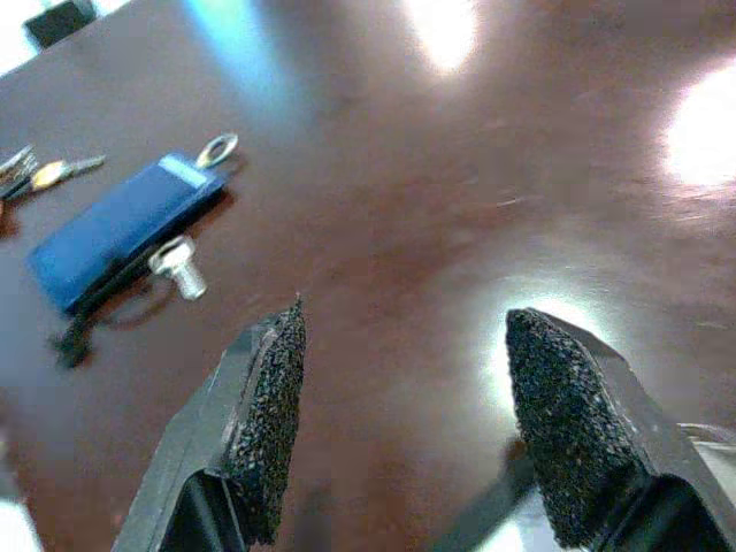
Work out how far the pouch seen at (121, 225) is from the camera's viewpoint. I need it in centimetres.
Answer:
25.4 centimeters
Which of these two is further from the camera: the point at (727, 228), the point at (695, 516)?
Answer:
the point at (727, 228)
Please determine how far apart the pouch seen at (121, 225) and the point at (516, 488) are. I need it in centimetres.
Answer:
23.4 centimeters
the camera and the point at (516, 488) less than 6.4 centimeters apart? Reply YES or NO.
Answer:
NO
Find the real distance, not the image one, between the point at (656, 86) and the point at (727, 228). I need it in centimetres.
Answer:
9.9 centimeters
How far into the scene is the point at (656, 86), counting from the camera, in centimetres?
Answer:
21.8 centimeters
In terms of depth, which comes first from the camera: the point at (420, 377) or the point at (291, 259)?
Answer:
the point at (420, 377)
